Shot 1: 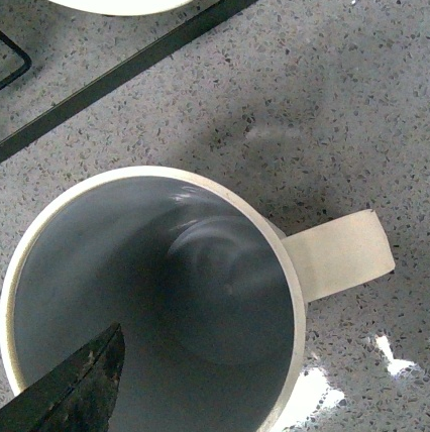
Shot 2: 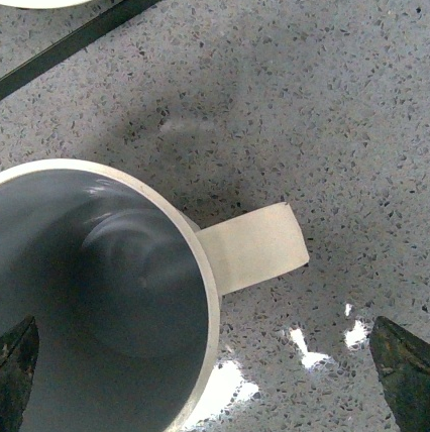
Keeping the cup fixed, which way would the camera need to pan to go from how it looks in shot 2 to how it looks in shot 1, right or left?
left
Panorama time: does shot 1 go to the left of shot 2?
yes
